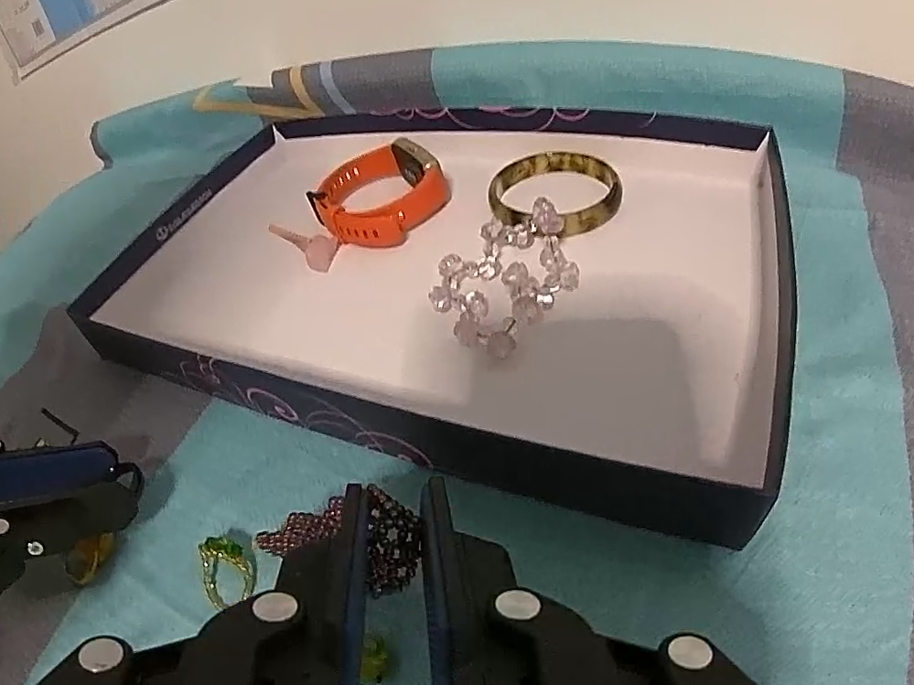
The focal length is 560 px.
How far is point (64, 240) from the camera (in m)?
0.411
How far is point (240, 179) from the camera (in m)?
0.330
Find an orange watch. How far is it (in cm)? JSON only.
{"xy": [383, 226], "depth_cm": 24.3}
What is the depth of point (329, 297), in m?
0.241
